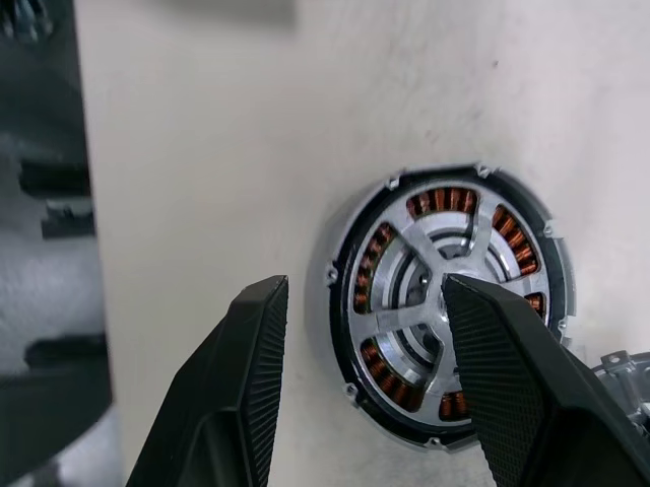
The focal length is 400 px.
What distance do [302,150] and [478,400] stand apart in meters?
0.097

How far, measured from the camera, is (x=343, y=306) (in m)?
0.131

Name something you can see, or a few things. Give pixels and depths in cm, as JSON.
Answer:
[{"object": "spoked rotor", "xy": [405, 326], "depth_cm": 13.1}, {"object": "motor housing", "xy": [344, 303], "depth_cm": 13.1}]

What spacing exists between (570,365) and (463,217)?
8.0cm

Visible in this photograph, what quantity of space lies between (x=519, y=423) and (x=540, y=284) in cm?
9.1

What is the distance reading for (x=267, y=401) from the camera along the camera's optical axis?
0.074 m

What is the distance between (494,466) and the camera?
75 mm

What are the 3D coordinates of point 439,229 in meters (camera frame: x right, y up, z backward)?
(0.040, 0.004, -0.136)

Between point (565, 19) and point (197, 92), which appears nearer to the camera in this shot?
point (197, 92)

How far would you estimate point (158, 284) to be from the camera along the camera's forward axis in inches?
5.10

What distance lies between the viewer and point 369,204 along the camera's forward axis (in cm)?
13.3

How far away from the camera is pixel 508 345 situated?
0.069 metres

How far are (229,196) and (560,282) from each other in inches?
4.78

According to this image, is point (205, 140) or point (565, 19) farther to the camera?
point (565, 19)

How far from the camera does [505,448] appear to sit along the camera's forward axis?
70 millimetres

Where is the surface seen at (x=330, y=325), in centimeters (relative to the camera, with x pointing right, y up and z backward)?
(0.3, -2.8, -13.6)

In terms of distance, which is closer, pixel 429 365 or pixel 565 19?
pixel 429 365

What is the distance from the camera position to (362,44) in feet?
0.493
